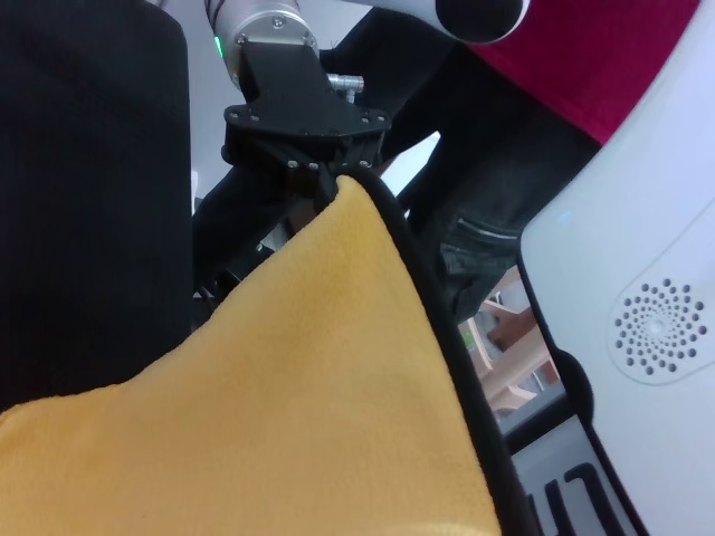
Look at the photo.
Is the surface at (152, 30) at a shallower depth than the surface at (27, 42)? Answer yes or no.
No.

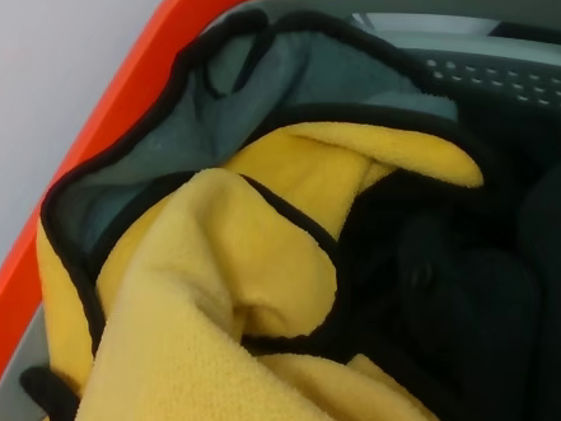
Is the dark cloth @ (555, 293) at a shallower depth than the towel @ (251, 305)? Answer yes or no.
Yes.

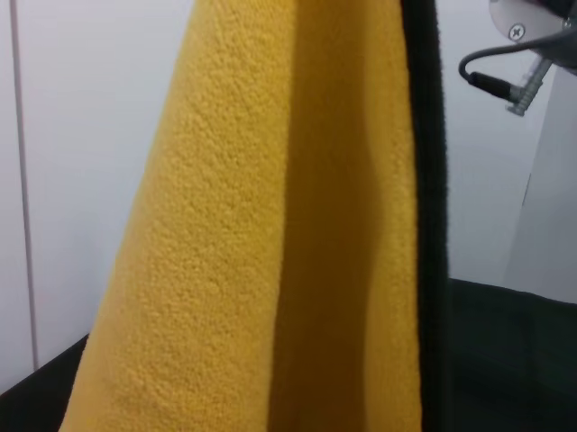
Is the surface at (562, 374) at a shallower depth than the surface at (466, 121)? Answer yes or no.
Yes.

